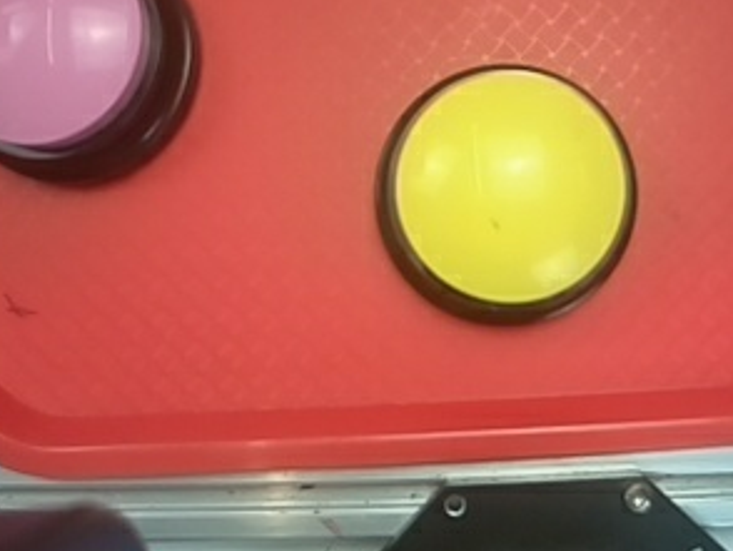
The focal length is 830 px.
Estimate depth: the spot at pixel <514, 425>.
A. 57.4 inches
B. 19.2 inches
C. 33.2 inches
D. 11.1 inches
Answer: D.
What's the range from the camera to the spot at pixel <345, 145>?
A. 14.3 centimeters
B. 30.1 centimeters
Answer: B.
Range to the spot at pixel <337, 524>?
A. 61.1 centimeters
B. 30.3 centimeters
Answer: B.
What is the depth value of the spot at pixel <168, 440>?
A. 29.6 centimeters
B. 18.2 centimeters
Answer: A.
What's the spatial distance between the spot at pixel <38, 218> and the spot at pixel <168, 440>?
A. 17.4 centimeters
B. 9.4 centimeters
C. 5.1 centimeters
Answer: B.
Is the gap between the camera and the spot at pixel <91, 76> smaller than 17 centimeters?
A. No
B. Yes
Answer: A.
